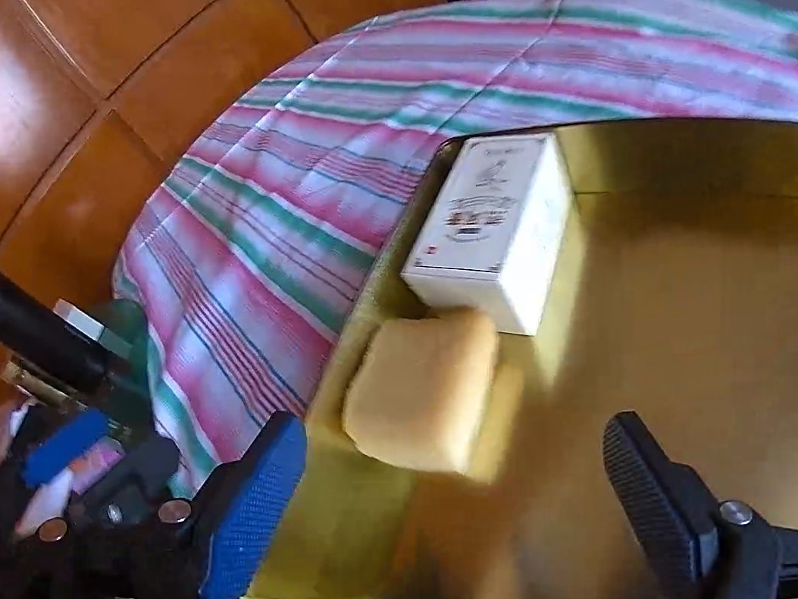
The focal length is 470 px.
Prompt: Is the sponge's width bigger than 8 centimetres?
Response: no

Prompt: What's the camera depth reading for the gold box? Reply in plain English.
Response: The scene depth at the gold box is 18.2 centimetres.

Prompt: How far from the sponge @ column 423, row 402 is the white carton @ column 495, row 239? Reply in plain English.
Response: Straight-line distance, the white carton to the sponge: 7.8 centimetres.

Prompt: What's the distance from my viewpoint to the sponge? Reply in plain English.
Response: The estimated depth of the sponge from the camera is 19.1 centimetres.

